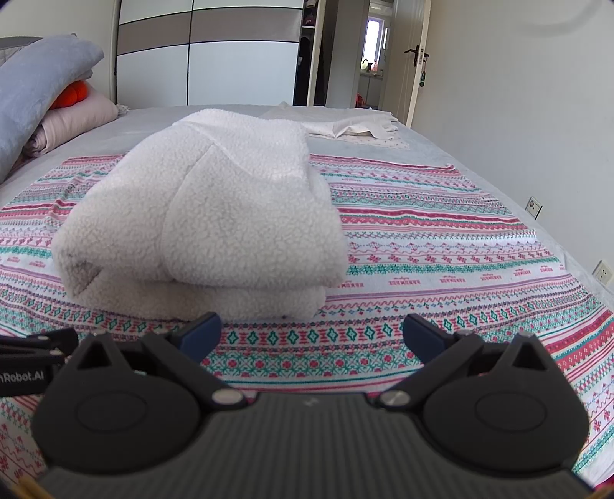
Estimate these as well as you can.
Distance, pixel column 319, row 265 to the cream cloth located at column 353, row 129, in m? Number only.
0.789
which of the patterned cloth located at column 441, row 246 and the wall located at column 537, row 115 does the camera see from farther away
wall
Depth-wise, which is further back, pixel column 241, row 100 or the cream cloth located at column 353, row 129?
pixel column 241, row 100
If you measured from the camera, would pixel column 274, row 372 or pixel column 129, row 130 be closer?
pixel column 274, row 372
